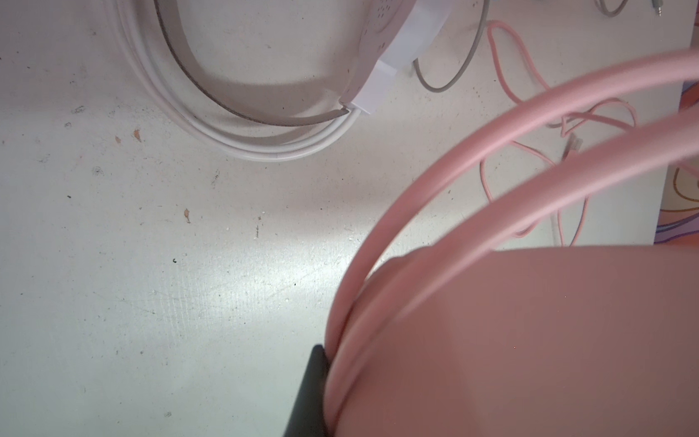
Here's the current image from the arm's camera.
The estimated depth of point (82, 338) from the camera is 20.0 cm.
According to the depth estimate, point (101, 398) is 21.5 cm from the camera.
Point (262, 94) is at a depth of 22.0 cm.
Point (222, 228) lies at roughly 22.8 cm from the camera.
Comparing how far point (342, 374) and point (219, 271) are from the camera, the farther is point (219, 271).
